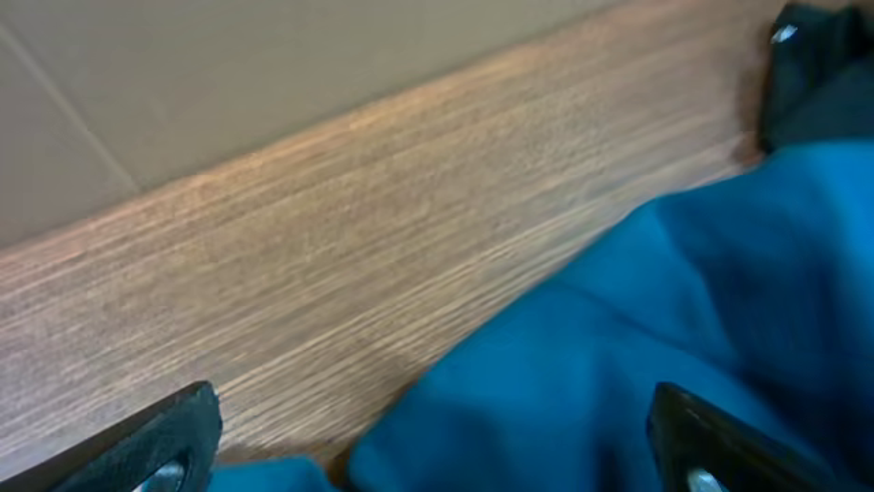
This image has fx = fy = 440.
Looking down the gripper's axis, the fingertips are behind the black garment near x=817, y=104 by 5.9 inches.
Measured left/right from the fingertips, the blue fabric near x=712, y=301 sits 4.0 inches right.
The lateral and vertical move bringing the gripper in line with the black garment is 7.2 inches right and 1.6 inches up.
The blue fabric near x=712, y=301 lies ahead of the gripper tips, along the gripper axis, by 2.7 inches.
